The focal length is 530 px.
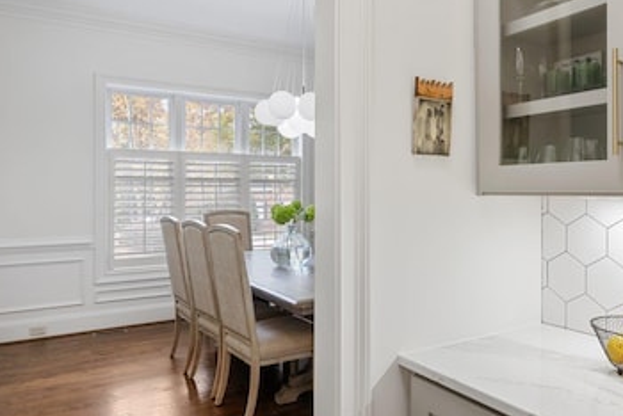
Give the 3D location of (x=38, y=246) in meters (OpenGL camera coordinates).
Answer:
(-2.16, -0.30, -4.61)

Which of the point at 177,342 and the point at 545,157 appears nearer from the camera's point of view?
the point at 545,157

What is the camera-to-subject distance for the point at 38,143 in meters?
4.61

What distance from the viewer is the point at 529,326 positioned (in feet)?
5.01

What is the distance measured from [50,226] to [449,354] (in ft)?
13.7

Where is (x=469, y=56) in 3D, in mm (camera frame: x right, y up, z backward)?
(439, 421, -1395)

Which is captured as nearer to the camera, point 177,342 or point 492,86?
point 492,86

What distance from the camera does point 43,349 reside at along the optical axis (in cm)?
432

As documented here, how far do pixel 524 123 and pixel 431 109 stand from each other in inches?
9.5

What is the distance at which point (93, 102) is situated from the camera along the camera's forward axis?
188 inches

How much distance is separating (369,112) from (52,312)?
422 centimetres

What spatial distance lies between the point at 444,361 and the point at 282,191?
454 cm

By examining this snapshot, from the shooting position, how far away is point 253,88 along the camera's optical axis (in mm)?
5445

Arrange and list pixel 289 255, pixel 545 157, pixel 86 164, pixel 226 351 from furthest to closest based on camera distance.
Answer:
pixel 86 164 > pixel 289 255 > pixel 226 351 > pixel 545 157

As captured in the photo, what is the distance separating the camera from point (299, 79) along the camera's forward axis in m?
5.73

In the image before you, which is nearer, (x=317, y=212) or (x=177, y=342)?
(x=317, y=212)

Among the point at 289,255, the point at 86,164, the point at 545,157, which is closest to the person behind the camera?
the point at 545,157

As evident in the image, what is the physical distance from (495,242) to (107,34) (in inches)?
171

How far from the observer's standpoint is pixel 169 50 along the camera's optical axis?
5.05m

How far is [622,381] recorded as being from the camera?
1092 mm

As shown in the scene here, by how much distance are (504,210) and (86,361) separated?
3449 mm

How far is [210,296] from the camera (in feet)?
10.6

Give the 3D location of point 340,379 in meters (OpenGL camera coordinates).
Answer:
(0.08, -0.42, -1.28)
